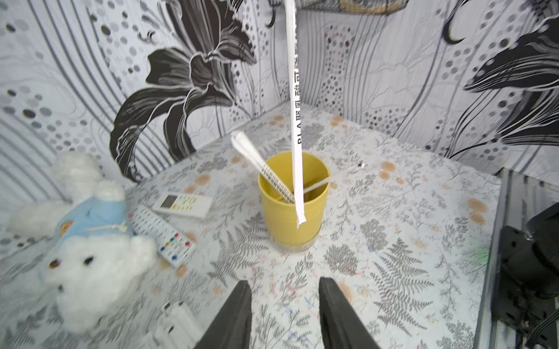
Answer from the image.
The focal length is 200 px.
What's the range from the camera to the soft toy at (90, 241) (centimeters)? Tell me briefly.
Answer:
Seen from the camera, the soft toy at (90, 241) lies at a depth of 30.6cm.
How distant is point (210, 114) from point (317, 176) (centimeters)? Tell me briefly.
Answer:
Point (317, 176) and point (210, 114) sit about 44.6cm from each other.
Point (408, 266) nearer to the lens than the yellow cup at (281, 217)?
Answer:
no
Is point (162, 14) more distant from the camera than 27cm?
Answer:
yes
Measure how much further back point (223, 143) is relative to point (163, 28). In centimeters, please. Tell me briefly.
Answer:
Along the optical axis, point (223, 143) is offset behind point (163, 28) by 17.9cm.
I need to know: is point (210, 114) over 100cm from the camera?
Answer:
no
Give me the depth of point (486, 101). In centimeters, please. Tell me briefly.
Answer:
Measured from the camera, point (486, 101) is 49.6cm away.
